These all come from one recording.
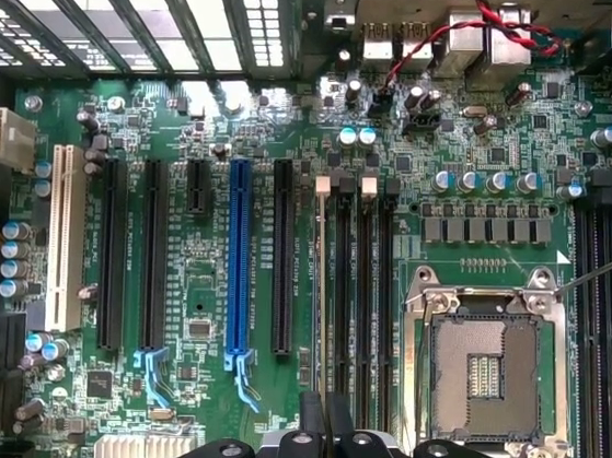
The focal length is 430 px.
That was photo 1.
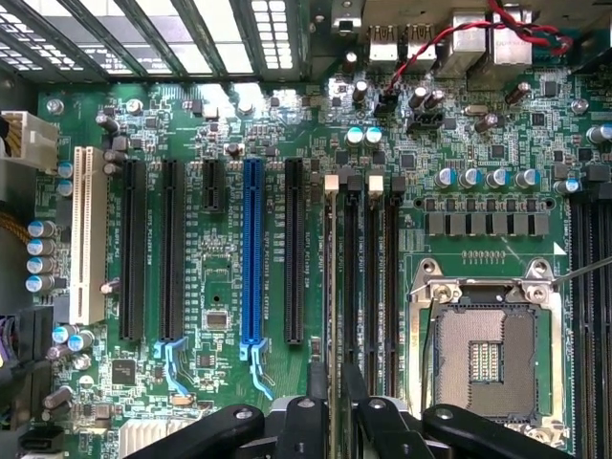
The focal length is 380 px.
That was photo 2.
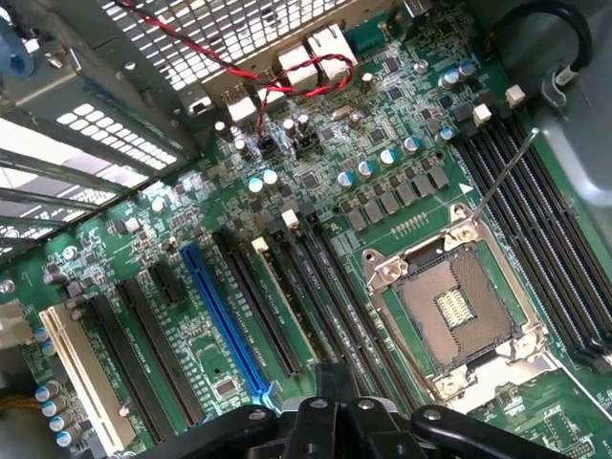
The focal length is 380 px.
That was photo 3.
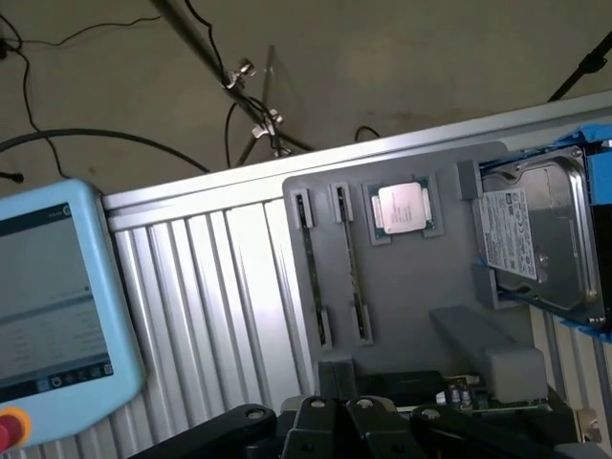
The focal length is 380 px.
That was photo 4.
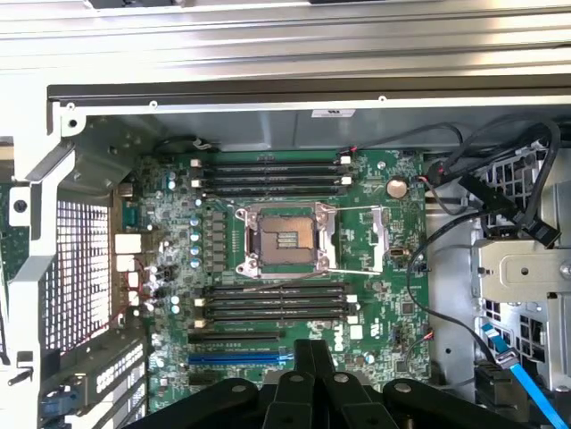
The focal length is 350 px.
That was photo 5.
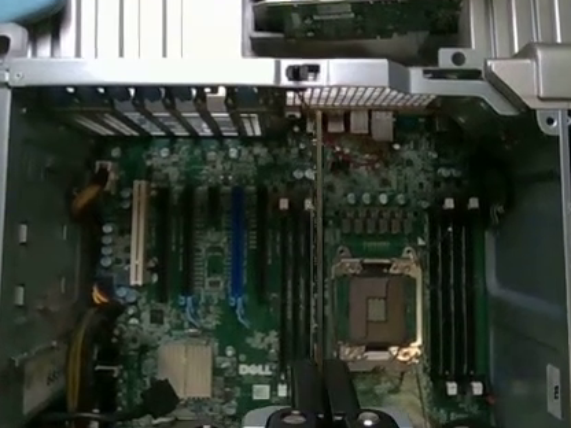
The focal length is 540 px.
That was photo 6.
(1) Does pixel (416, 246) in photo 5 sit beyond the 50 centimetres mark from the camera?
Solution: no
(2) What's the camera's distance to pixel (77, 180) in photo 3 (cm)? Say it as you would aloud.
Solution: seventeen centimetres
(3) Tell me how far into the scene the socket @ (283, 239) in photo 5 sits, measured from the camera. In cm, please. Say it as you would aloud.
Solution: thirty-six centimetres
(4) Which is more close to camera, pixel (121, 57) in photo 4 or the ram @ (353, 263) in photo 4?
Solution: the ram @ (353, 263) in photo 4
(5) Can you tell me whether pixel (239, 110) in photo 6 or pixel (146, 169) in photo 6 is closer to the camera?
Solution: pixel (239, 110) in photo 6
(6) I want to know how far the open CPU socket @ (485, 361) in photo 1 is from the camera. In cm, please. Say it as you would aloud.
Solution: twenty centimetres
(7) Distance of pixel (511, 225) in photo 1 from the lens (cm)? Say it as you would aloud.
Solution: twenty-one centimetres
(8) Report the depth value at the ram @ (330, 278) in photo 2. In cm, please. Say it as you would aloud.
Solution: nineteen centimetres
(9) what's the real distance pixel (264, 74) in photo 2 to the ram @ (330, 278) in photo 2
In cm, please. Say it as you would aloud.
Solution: eleven centimetres
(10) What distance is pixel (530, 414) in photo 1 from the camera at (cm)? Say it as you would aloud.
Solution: twenty centimetres
